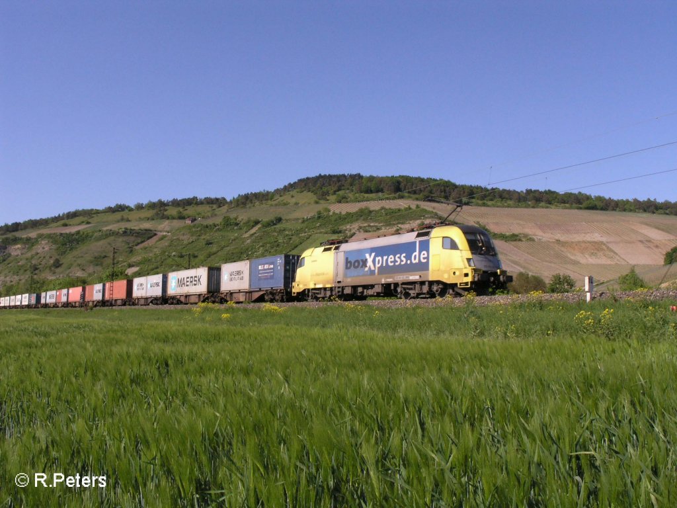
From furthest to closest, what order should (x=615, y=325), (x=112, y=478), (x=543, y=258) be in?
(x=543, y=258) → (x=615, y=325) → (x=112, y=478)

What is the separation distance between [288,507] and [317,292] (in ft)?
114

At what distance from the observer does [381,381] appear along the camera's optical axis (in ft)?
12.3

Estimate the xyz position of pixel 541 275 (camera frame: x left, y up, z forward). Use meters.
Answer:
(-23.55, -2.50, 56.88)

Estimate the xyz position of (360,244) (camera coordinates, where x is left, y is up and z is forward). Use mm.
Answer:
(-1484, 642, 32781)

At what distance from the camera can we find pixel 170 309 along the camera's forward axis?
121 ft

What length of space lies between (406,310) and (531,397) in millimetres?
17308

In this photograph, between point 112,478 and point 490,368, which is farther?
point 490,368

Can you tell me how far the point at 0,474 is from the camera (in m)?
2.35

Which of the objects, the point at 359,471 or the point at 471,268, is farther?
the point at 471,268

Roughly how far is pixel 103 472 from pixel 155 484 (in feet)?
1.44

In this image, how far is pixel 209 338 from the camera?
10.2m

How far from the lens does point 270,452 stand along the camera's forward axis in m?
2.37

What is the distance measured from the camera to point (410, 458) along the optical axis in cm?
204

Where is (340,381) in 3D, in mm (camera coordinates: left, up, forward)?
(-13, -992, 3814)

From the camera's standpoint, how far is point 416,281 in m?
28.2

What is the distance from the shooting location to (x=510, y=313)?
49.4 feet

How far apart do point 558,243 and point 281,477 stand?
82836 millimetres

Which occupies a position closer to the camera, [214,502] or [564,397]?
[214,502]

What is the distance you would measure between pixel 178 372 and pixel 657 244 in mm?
87306

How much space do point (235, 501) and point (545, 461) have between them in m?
1.25

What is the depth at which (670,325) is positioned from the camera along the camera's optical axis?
360 inches

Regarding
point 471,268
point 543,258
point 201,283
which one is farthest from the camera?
point 543,258
